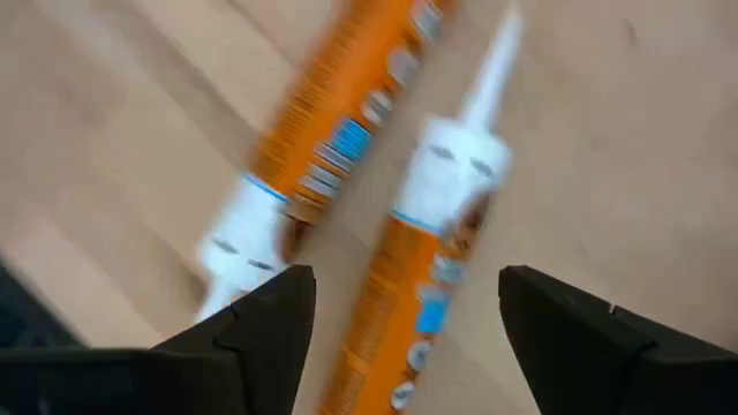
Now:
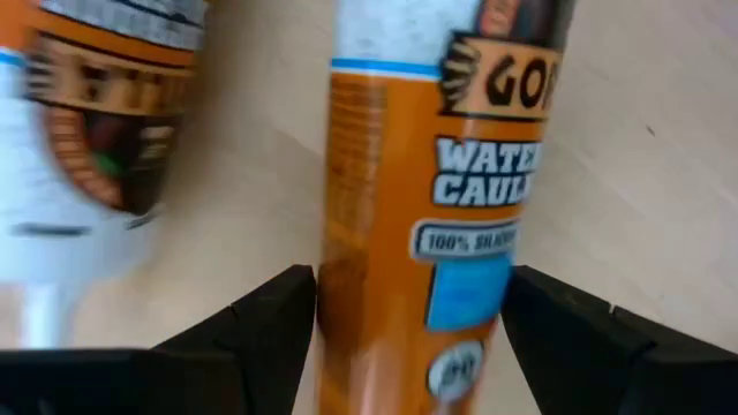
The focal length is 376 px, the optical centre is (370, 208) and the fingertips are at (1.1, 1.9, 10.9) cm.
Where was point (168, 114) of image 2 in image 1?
[317, 224]
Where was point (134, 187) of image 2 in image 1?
[292, 251]
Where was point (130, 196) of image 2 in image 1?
[289, 255]
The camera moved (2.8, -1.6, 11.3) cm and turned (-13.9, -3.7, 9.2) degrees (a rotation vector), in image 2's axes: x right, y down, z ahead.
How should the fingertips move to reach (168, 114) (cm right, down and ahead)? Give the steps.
In image 1: (317, 224)
Lens distortion: small
Corrected for the turn = (317, 224) rotated by (13.9, 3.7, -9.2) degrees = (337, 139)
Shift in x = 337 − 168 = 169 px
Pixels from centre = 337 − 370 = -33 px
Depth = (focal length × move right − pixels from centre × move ahead) ÷ shift = (376 × 2.8 − (-33) × 11.3) ÷ 169 = (1052.8 − (-372.9)) ÷ 169 = 1425.7 ÷ 169 = 8.4 cm
Right of the camera = (x − centre x) × depth ÷ focal length = (168 − 370) × 8.4 ÷ 376 = -4.5 cm
Down from the camera = (y − centre y) × depth ÷ focal length = (114 − 208) × 8.4 ÷ 376 = -2.1 cm
Offset = (right, down, depth) − fingertips = (-4.5, -2.1, 8.4) − (1.1, 1.9, 10.9) = (-5.6, -4.0, -2.5) cm
If I closed now, would that point be between the fingertips? no
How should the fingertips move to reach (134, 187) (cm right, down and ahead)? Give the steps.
In image 1: (292, 251)
Lens distortion: small
Corrected for the turn = (292, 251) rotated by (13.9, 3.7, -9.2) degrees = (318, 170)
Shift in x = 318 − 134 = 184 px
Pixels from centre = 318 − 370 = -52 px
Depth = (focal length × move right − pixels from centre × move ahead) ÷ shift = (376 × 2.8 − (-52) × 11.3) ÷ 184 = (1052.8 − (-587.6)) ÷ 184 = 1640.4 ÷ 184 = 8.9 cm
Right of the camera = (x − centre x) × depth ÷ focal length = (134 − 370) × 8.9 ÷ 376 = -5.6 cm
Down from the camera = (y − centre y) × depth ÷ focal length = (187 − 208) × 8.9 ÷ 376 = -0.5 cm
Offset = (right, down, depth) − fingertips = (-5.6, -0.5, 8.9) − (1.1, 1.9, 10.9) = (-6.7, -2.4, -2.0) cm
If I closed now, would that point be between the fingertips? no
